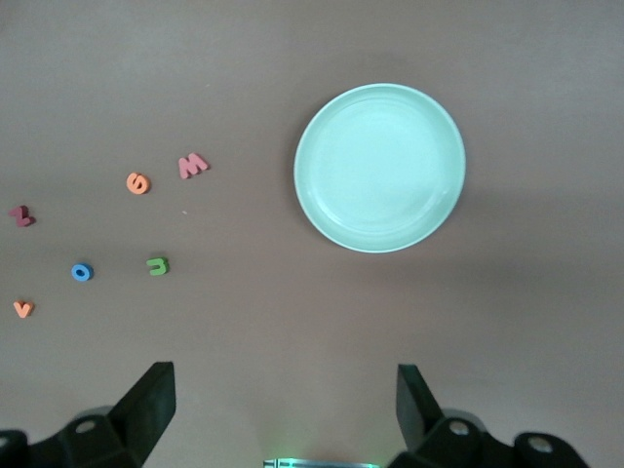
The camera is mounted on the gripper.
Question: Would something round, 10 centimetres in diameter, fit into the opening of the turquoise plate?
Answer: yes

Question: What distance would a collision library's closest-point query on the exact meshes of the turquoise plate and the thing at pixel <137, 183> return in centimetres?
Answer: 19

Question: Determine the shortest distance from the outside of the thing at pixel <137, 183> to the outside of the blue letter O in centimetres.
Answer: 13

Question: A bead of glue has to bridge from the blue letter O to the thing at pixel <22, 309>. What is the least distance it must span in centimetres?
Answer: 9

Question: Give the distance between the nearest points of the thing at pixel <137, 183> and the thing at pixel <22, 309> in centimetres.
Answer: 24

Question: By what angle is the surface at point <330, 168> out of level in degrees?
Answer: 6

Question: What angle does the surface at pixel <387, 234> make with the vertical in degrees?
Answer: 58

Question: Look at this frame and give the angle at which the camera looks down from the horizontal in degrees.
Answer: 72

